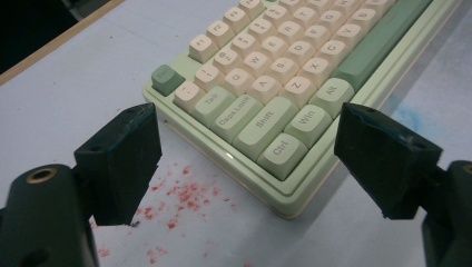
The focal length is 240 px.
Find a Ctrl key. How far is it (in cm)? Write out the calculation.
Position in the image: (284, 152)
Edges: (269, 171), (295, 139)
Apparent size = sqrt((295 - 269)**2 + (171 - 139)**2) = 41 px
Actual size ~ 2.1 cm
Distance = focal length * actual size / apparent size = 240 * 2.1 / 41 = 12.3 cm
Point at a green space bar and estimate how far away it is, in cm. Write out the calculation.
Position in the image: (364, 59)
Edges: (372, 30), (392, 47)
Apparent size = sqrt((392 - 372)**2 + (47 - 30)**2) = 26 px
Actual size ~ 1.7 cm
Distance = focal length * actual size / apparent size = 240 * 1.7 / 26 = 15.7 cm
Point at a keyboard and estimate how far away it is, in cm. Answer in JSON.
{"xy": [288, 58], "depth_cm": 16.2}
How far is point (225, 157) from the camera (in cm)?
13.9
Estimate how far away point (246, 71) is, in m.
0.165
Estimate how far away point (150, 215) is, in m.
0.155
